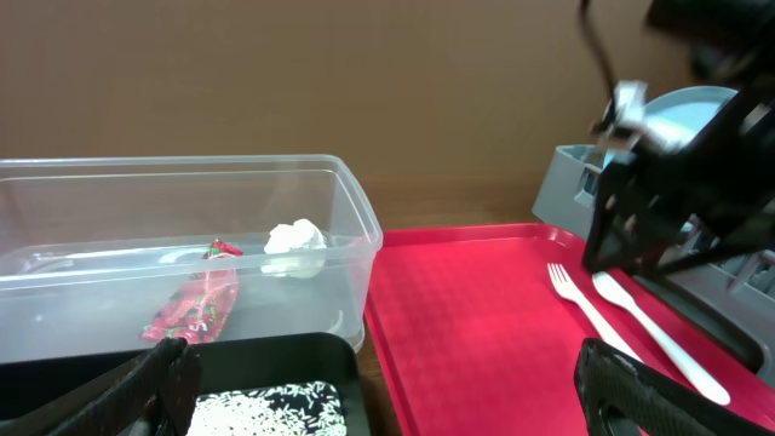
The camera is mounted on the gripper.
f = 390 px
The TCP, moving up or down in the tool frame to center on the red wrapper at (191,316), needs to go 0.096 metres down.
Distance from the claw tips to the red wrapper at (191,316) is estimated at 0.205 metres.
